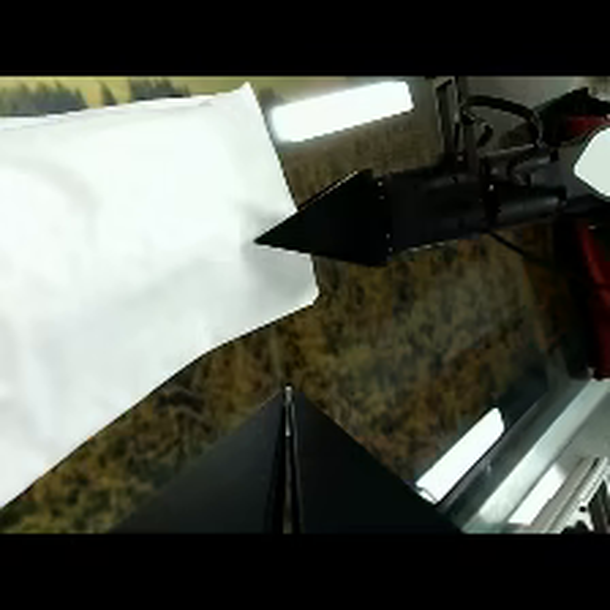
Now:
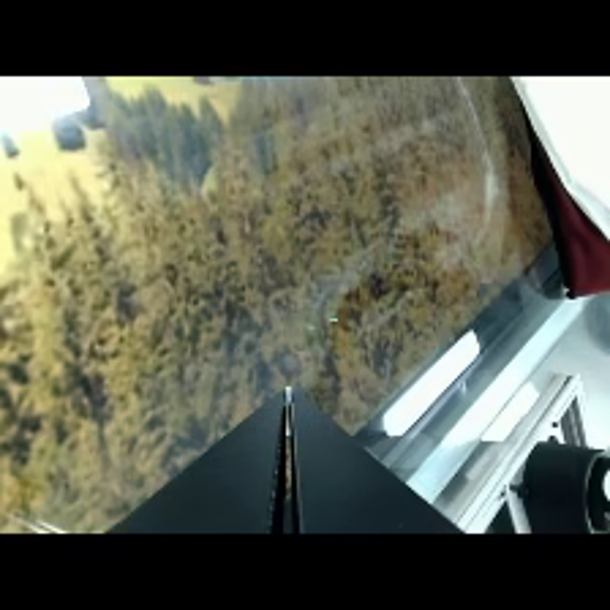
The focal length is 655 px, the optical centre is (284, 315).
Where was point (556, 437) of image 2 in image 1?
[584, 521]
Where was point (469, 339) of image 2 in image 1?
[494, 416]
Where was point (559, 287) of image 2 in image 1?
[584, 368]
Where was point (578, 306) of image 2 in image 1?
[605, 387]
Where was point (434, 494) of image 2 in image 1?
hidden
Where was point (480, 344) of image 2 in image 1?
[505, 422]
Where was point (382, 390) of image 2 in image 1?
[406, 467]
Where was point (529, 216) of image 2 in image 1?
[553, 296]
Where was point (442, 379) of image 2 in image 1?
[466, 458]
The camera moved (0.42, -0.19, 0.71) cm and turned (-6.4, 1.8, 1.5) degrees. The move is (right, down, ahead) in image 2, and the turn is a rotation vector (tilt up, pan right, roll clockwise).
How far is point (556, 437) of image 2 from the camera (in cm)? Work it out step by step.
Match in image 1: (584, 521)
Lens distortion: small
With the camera's turn undone = (584, 521) rotated by (6.4, -1.8, -1.5) degrees = (556, 434)
Parallax in y = 434 - 437 = -3 px, too small to triangulate
Depth by eye: about 82.5 cm
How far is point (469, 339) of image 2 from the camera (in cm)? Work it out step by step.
Match in image 1: (494, 416)
Lens distortion: small
With the camera's turn undone = (494, 416) rotated by (6.4, -1.8, -1.5) degrees = (471, 336)
Parallax in y = 336 - 339 = -3 px, too small to triangulate
Depth by eye: about 72.9 cm
